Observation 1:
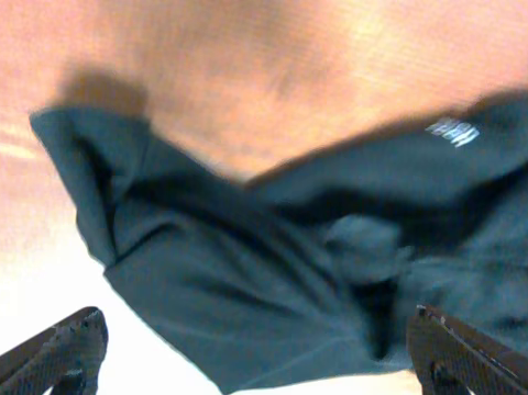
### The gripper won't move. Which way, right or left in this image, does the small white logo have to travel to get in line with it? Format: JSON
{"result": "left"}

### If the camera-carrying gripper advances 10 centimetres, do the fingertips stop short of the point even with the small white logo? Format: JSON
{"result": true}

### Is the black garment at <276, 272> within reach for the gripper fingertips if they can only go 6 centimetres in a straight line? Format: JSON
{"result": false}

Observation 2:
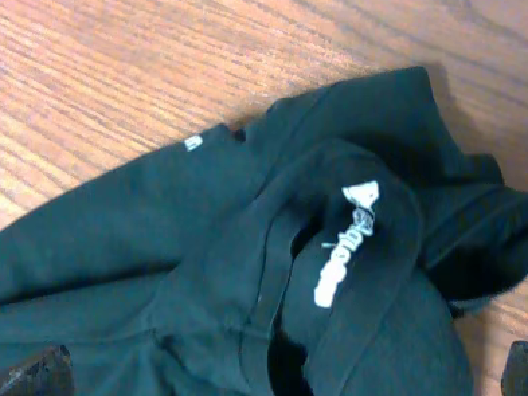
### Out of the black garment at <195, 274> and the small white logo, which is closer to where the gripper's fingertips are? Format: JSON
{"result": "small white logo"}

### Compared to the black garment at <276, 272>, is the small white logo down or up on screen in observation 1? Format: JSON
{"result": "up"}

